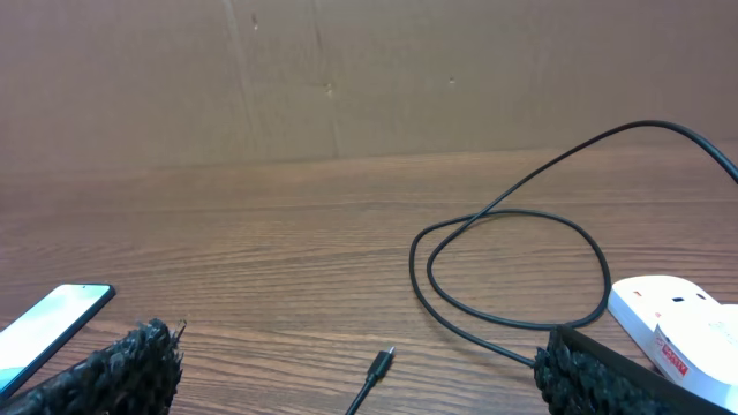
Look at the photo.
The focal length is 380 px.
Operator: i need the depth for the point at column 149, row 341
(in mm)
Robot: About 81 mm.
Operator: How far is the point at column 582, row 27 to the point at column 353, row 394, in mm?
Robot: Around 537 mm.
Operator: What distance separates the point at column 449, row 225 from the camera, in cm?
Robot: I'd say 44 cm.
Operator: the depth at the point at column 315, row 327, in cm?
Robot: 33 cm, roughly.
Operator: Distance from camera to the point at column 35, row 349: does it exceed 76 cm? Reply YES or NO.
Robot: NO.
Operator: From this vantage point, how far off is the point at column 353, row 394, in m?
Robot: About 0.27 m from the camera.
